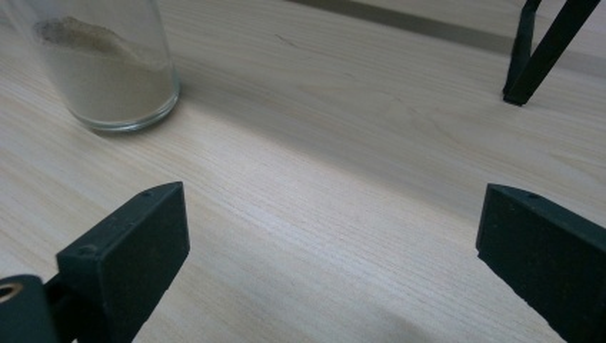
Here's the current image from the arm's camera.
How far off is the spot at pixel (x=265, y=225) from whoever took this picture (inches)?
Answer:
I'd estimate 7.1 in.
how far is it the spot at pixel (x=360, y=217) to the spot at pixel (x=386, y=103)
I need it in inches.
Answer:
Roughly 4.5 in in a straight line.
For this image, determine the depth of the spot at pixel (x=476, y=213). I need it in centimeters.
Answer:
18.7 cm, roughly.
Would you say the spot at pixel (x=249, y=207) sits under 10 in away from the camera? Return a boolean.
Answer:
True
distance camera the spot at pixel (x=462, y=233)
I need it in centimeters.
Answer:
The spot at pixel (x=462, y=233) sits about 17.9 cm away.
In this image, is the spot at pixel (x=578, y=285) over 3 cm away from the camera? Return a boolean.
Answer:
True
